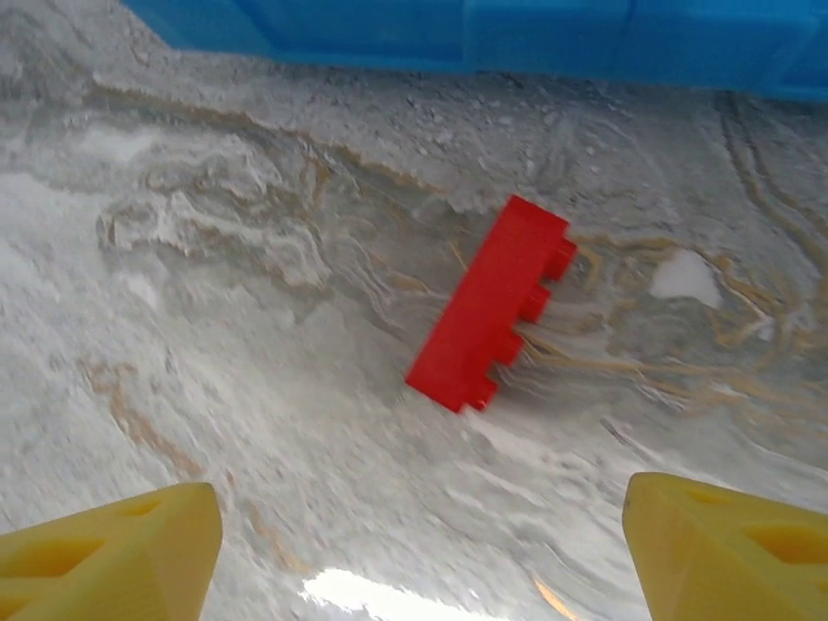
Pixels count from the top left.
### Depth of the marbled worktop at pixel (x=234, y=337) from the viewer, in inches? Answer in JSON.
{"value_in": 7.5}

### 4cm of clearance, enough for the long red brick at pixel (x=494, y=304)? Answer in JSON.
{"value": true}

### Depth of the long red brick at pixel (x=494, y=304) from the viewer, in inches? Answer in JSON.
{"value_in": 5.6}

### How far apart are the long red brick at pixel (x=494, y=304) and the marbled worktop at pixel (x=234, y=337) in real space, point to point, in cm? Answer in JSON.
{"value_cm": 10.4}

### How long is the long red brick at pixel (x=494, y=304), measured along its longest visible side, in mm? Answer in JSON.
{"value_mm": 63}

